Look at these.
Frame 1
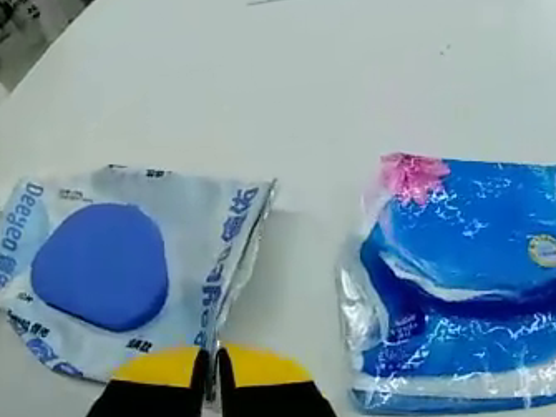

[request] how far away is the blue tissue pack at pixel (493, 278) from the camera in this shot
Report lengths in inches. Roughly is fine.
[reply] 4 in
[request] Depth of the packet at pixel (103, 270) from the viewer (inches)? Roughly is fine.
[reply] 7 in
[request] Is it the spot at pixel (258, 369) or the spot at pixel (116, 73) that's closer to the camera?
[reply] the spot at pixel (258, 369)
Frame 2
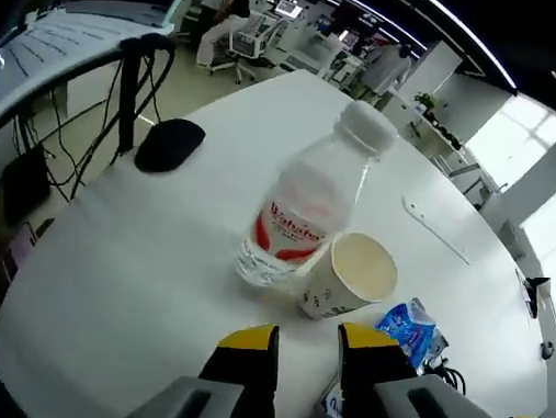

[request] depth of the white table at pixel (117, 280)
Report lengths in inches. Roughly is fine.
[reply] 6 in
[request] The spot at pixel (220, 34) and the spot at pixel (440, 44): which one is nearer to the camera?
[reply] the spot at pixel (220, 34)
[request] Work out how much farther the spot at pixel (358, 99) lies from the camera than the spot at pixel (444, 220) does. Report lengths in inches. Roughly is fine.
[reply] 77 in
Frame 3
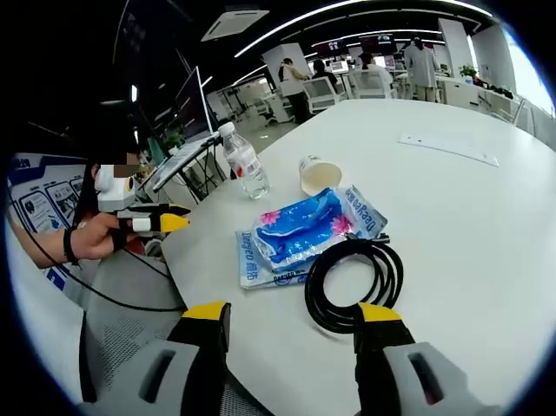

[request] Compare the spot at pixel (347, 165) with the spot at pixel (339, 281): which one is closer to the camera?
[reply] the spot at pixel (339, 281)
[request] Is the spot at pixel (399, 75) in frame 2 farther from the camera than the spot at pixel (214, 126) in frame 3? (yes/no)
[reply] yes
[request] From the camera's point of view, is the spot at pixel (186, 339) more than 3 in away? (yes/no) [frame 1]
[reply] yes
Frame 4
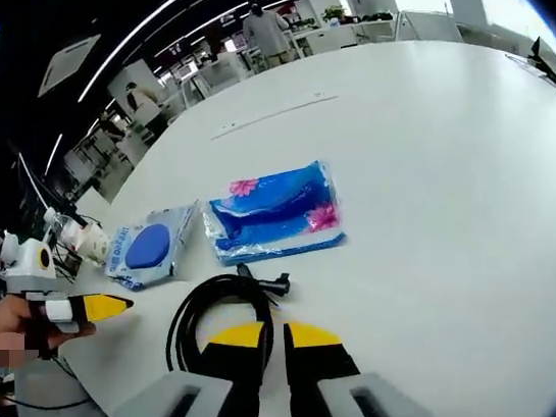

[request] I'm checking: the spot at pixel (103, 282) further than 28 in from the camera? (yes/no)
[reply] no
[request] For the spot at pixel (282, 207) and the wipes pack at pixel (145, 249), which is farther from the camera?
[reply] the wipes pack at pixel (145, 249)
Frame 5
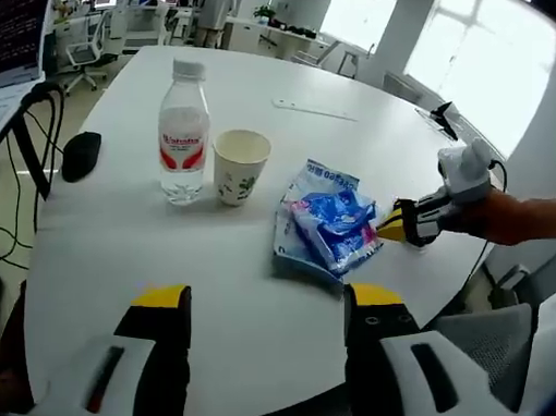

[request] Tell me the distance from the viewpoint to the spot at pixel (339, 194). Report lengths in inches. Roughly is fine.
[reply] 14 in
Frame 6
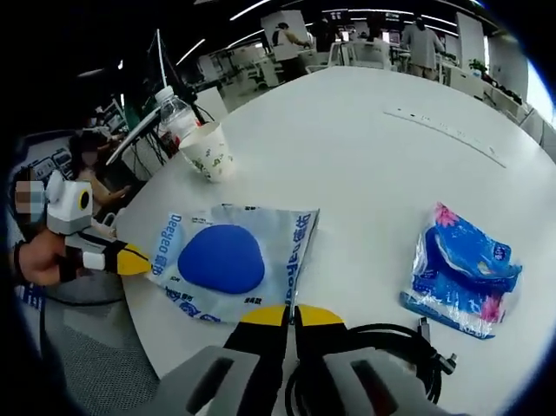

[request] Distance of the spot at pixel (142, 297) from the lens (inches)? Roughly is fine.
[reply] 7 in
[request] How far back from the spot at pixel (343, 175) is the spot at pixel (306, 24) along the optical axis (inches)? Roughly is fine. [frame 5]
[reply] 136 in
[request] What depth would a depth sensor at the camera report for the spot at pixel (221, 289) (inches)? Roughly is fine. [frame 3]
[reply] 10 in
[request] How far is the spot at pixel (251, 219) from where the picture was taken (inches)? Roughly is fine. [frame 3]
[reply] 14 in
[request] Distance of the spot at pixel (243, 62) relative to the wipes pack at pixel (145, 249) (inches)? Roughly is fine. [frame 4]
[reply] 110 in
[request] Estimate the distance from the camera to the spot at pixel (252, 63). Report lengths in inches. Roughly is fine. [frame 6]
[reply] 117 in
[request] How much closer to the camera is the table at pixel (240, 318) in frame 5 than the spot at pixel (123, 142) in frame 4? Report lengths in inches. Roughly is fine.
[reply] 114 in
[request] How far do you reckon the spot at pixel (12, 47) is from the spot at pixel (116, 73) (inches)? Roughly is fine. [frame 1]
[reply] 180 in
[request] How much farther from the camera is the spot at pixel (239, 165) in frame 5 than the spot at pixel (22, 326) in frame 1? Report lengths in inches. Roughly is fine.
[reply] 3 in
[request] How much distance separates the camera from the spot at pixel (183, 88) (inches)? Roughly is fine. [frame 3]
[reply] 18 in
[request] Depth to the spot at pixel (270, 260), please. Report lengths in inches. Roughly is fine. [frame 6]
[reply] 7 in
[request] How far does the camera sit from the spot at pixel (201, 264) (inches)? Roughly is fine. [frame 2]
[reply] 8 in
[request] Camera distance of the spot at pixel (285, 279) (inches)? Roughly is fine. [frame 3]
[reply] 9 in
